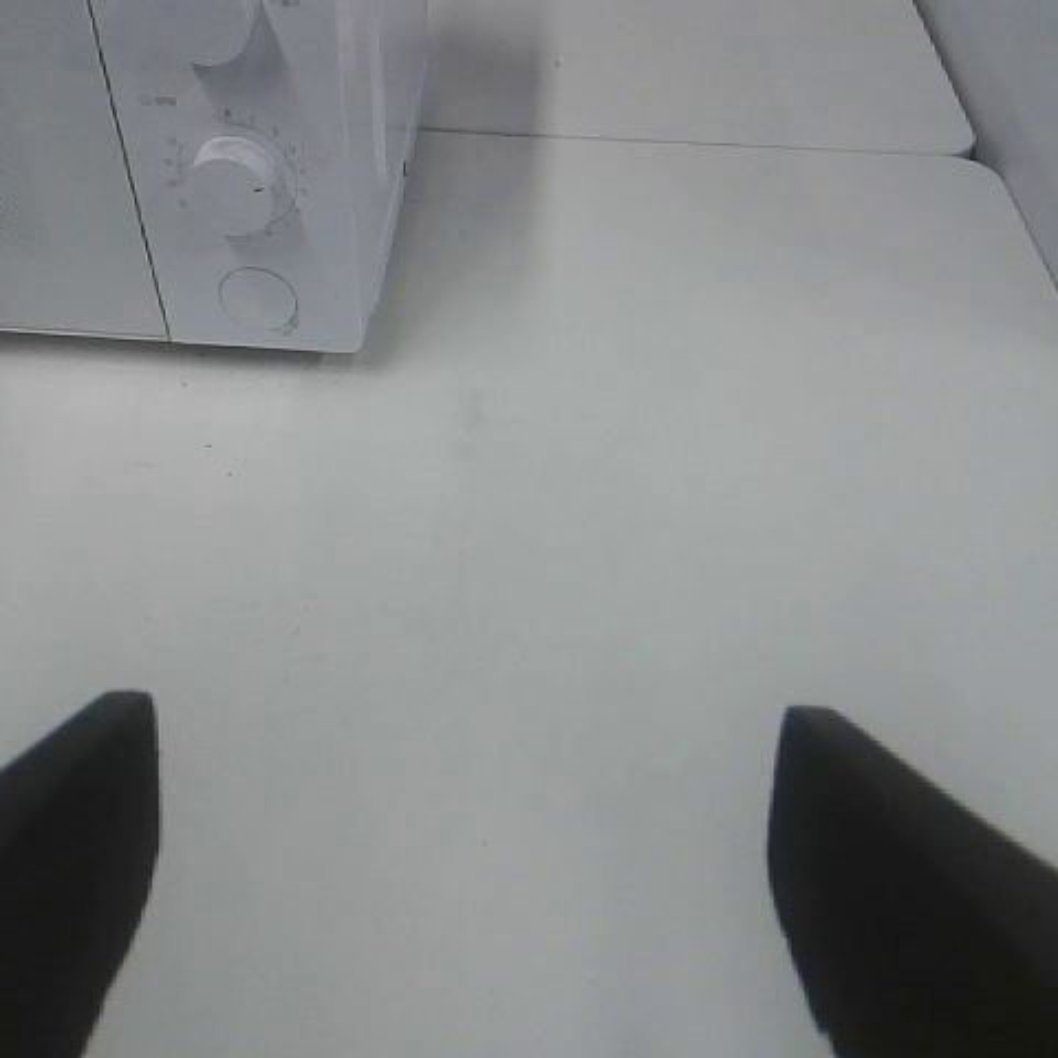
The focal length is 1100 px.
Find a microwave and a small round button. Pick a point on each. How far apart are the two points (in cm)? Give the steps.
Microwave: at (170, 170), depth ≈ 45.0 cm
Small round button: at (258, 298), depth ≈ 49.4 cm
Difference across the image ≈ 5.1 cm
Depth difference = 49.4 − 45.0 = 4.4 cm
Distance = √(difference across the image² + depth difference²) = √(5.1² + 4.4²) = 6.7 cm
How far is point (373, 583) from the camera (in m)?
0.444
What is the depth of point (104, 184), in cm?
45.6
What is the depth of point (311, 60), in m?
0.413
